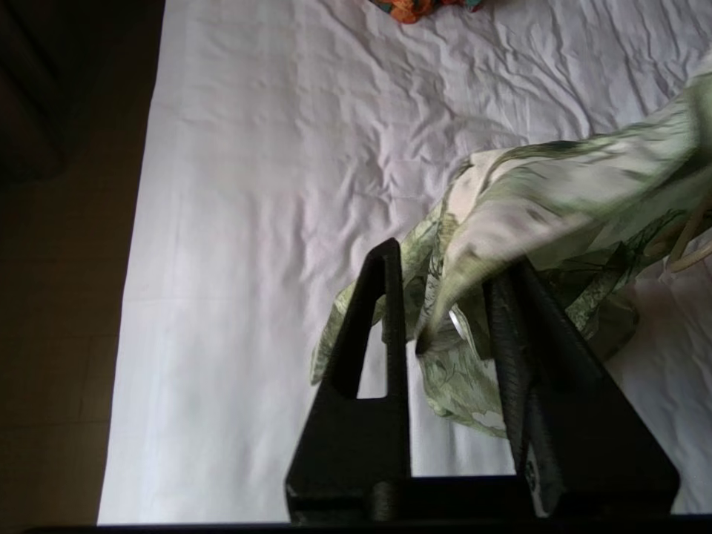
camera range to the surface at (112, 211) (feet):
4.4
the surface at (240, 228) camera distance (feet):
2.3
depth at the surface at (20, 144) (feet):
4.2
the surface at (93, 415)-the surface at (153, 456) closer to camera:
surface at (153, 456)
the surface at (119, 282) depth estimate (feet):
4.2
